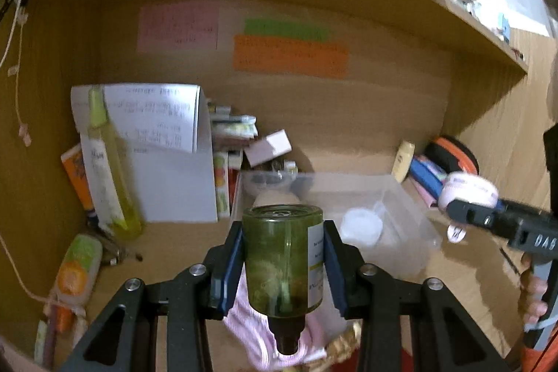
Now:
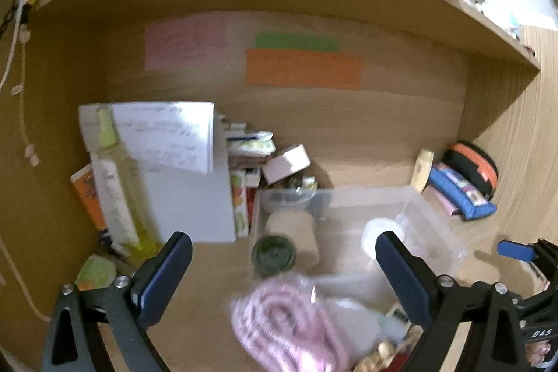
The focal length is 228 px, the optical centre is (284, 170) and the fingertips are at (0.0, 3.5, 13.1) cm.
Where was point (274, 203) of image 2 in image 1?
[255, 185]
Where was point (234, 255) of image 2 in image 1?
[215, 235]
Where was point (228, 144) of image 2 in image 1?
[213, 126]
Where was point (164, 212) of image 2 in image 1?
[149, 191]
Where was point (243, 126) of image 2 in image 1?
[228, 109]
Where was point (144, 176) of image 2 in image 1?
[132, 156]
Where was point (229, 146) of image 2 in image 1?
[213, 128]
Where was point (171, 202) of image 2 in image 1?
[156, 182]
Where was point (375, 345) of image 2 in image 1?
[349, 324]
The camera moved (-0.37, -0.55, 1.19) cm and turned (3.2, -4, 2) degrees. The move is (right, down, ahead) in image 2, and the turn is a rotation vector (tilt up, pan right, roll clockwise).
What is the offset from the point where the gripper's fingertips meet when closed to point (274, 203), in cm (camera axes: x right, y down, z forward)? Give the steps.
Same point in image 1: (255, 185)
Lens distortion: small
Corrected for the turn = (255, 185) rotated by (-3.2, 4, -2) degrees = (272, 198)
Shift in y = 198 - 203 = -5 px, too small to triangulate
Depth ≈ 33.1 cm
Right of the camera = (x - centre x) × depth / focal length = (274 - 284) × 33.1 / 228 = -1.5 cm
Down from the camera = (y - centre y) × depth / focal length = (203 - 170) × 33.1 / 228 = 4.8 cm
From the fingertips = (right, down, depth) - fingertips = (-1.5, 4.8, 33.1) - (0.0, 3.5, 13.1) = (-1.5, 1.3, 20.0) cm
If I closed now, would that point be between the fingertips? no
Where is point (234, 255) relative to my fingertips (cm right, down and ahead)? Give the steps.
Same point in image 1: (215, 235)
Lens distortion: small
Corrected for the turn = (215, 235) rotated by (-3.2, 4, -2) degrees = (233, 250)
Shift in y = 250 - 255 = -5 px, too small to triangulate
Depth ≈ 30.5 cm
Right of the camera ≈ -7.2 cm
Down from the camera ≈ 12.2 cm
From the fingertips = (right, down, depth) - fingertips = (-7.2, 12.2, 30.5) - (0.0, 3.5, 13.1) = (-7.2, 8.7, 17.4) cm
If I closed now, would that point be between the fingertips? no
